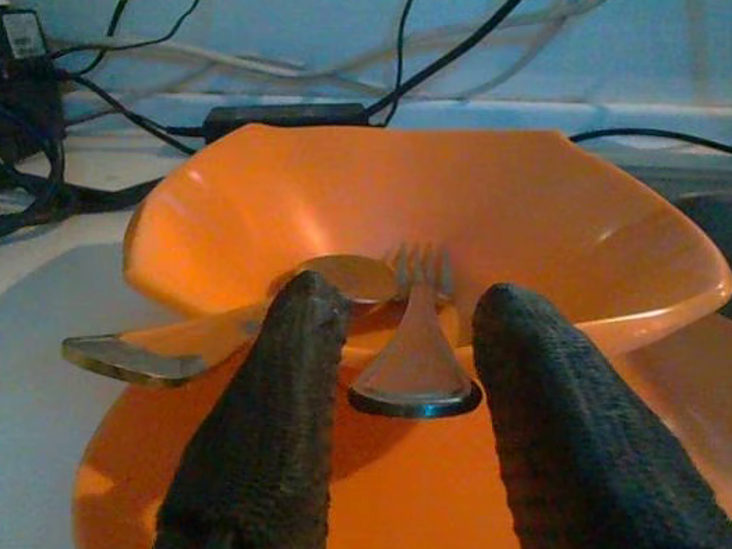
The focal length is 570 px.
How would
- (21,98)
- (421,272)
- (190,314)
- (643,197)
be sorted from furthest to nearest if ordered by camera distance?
(21,98) → (421,272) → (643,197) → (190,314)

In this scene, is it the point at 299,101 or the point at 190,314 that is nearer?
the point at 190,314

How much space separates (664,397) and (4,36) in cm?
49.0

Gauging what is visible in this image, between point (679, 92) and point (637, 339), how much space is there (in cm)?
43.0

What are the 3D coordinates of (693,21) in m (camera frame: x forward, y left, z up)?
(0.448, -0.263, 0.203)

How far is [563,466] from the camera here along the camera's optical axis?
0.207ft

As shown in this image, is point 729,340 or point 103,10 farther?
point 103,10

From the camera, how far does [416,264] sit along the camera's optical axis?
0.261 meters

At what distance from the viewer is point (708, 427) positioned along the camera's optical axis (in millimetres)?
185

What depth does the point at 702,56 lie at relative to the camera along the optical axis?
0.460 metres

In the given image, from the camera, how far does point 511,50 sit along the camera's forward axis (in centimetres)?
47.0

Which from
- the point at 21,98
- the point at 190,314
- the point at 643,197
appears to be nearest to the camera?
the point at 190,314

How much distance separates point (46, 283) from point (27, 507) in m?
0.144

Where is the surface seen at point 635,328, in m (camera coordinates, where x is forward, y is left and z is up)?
(0.140, -0.067, -0.013)

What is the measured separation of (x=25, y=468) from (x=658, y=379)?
0.218m

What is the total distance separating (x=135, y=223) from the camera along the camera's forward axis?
0.595ft

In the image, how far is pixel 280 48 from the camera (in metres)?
0.471

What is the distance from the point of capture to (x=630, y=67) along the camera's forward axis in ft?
1.547

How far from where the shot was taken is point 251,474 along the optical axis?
61mm

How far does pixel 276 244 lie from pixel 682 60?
1.333 feet

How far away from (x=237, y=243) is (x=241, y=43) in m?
0.309

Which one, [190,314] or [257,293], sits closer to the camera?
[190,314]

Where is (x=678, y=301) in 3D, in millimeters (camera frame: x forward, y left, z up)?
(150, -83, -7)
